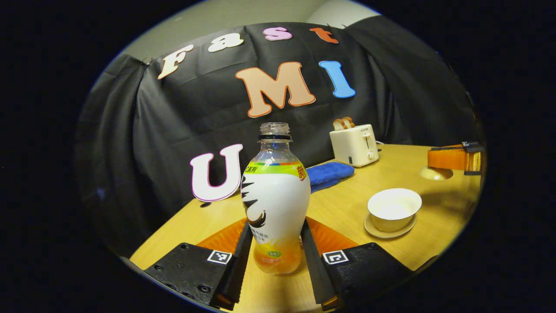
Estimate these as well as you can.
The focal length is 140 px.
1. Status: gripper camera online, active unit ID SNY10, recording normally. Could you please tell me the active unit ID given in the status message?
SNY10
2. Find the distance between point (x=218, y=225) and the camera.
Depth: 12.1 in.
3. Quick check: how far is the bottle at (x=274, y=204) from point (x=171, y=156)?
Close to 28.4 in.
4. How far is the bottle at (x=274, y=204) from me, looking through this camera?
3.6 in from the camera.
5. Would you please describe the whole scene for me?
A bottle with a white label and an orange base stands between the jaws of a gripper on a light wooden table. Around it are a white bowl, a cream toaster with bread in it, a blue cloth and an orange and black object at the right. Behind the table, colourful letters are attached to a black cloth backdrop.
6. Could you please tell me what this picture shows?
A fisheye view shows a gripper's two jaws around a drink bottle on a wooden table, with colourful letters on a black cloth behind it.
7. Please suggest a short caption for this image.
Gripper reaching for a drink bottle
